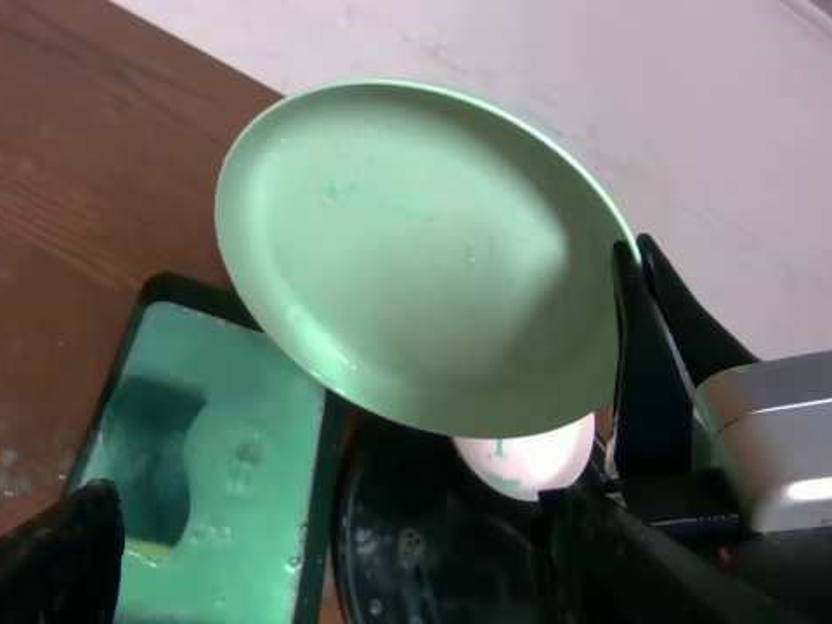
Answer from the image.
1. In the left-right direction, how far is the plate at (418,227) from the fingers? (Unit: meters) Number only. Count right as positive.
0.033
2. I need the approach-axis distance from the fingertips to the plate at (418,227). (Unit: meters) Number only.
0.155
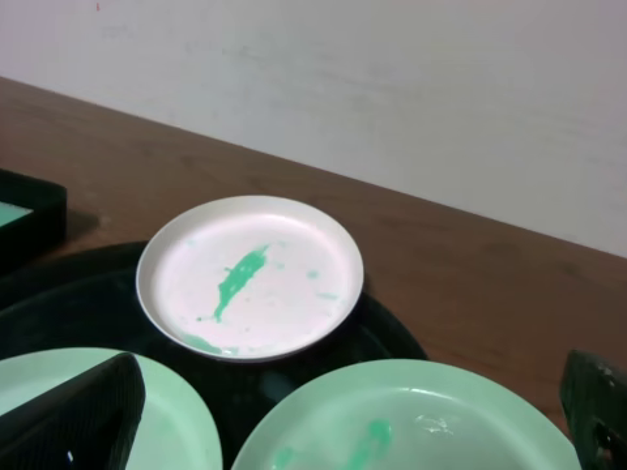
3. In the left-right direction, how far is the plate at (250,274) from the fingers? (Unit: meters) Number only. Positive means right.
-0.082
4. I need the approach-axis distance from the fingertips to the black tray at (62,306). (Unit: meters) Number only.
0.196
